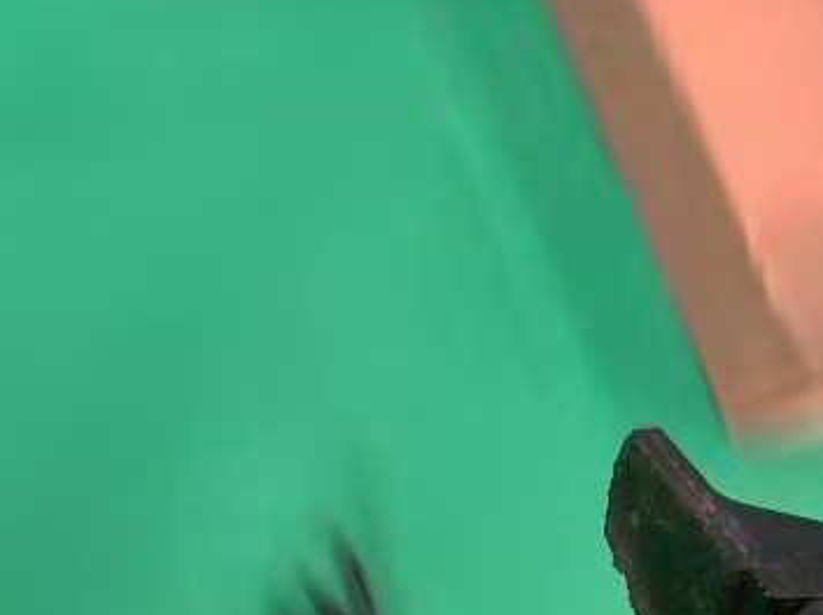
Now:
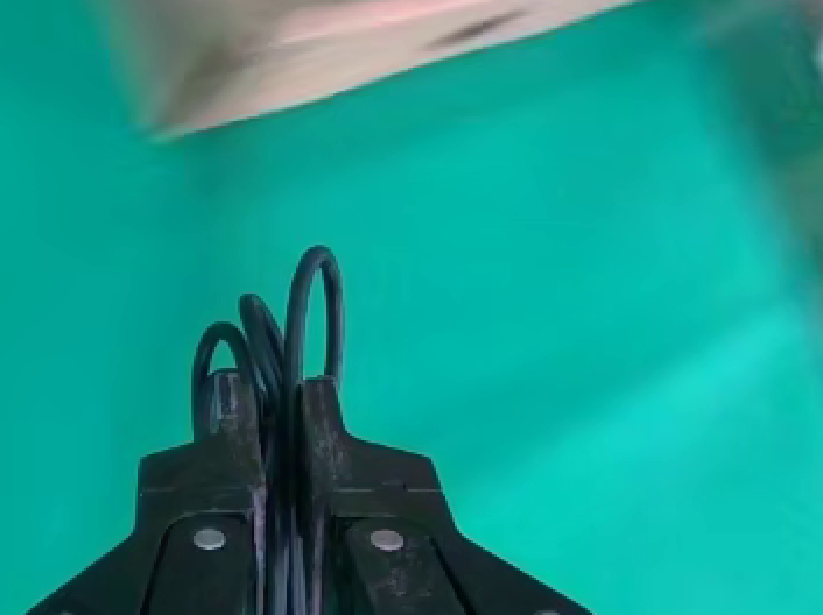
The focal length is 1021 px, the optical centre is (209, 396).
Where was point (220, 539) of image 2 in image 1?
on the gripper
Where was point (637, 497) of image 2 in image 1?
out of view
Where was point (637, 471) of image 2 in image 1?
out of view
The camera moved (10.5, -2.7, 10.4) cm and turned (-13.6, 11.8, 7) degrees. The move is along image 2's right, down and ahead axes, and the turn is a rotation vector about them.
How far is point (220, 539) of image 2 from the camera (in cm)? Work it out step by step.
Match in image 1: it moves with the camera, so can't triangulate
Estimated depth ≈ 11.4 cm
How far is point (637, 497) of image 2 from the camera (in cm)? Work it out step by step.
Match in image 1: out of view, so can't triangulate
Estimated depth ≈ 28.4 cm
